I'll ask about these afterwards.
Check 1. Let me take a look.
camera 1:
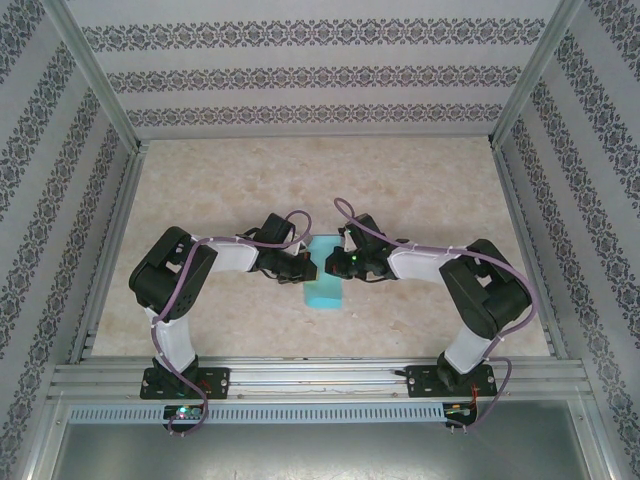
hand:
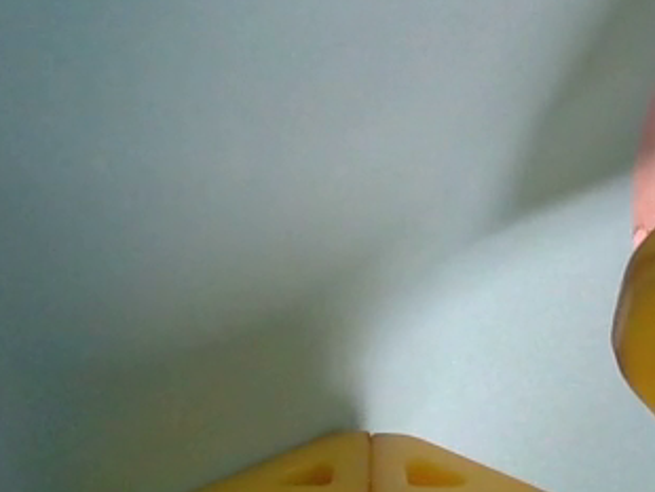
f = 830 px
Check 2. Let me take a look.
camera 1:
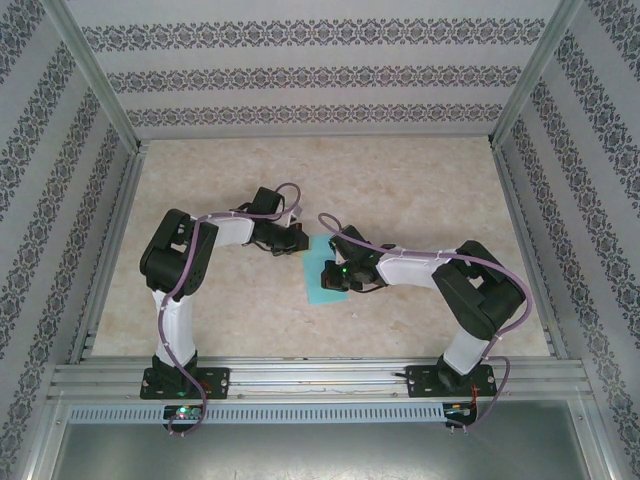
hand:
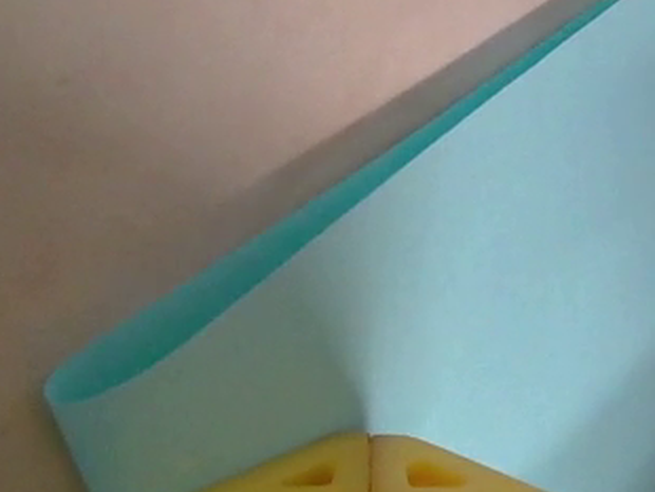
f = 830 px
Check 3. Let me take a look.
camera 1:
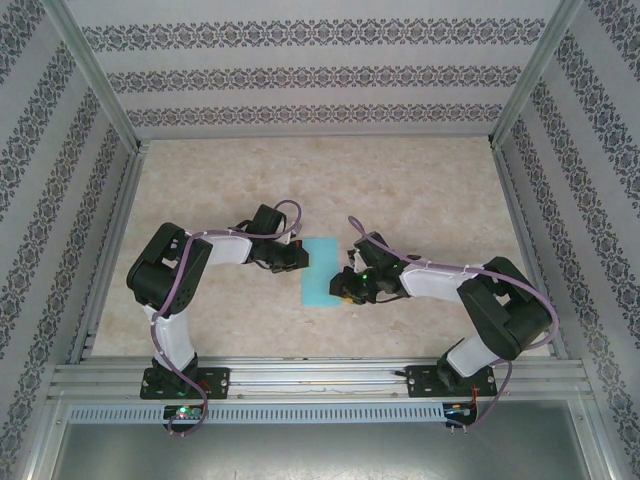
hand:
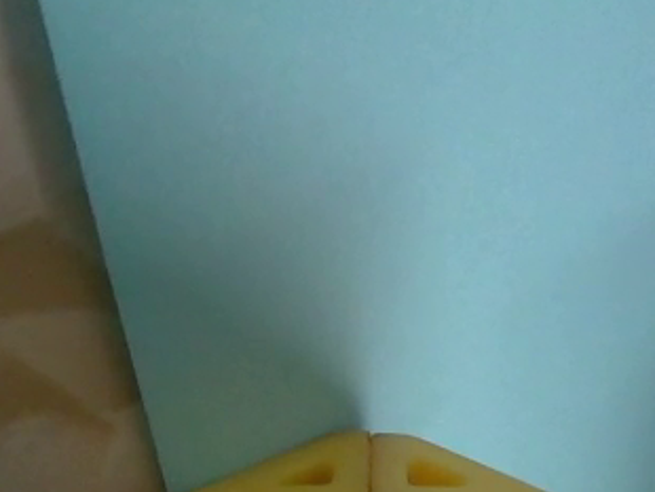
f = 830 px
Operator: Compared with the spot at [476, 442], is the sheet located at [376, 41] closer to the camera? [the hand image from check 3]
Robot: yes
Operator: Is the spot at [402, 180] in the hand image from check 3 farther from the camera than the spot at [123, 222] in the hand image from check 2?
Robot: yes
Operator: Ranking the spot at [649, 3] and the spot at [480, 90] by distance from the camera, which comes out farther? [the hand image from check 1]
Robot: the spot at [649, 3]
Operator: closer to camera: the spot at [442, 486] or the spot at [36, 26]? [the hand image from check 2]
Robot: the spot at [36, 26]
